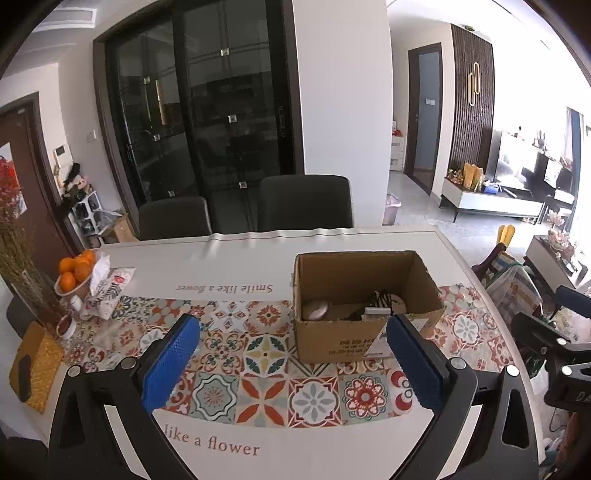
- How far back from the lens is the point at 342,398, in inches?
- It's 12.8 in away.
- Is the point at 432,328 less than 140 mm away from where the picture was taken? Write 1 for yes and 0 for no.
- 0
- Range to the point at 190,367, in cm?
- The point at 190,367 sits about 38.1 cm away.
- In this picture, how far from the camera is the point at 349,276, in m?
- I'd estimate 0.427 m.
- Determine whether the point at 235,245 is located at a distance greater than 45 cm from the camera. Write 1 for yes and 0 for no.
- 1
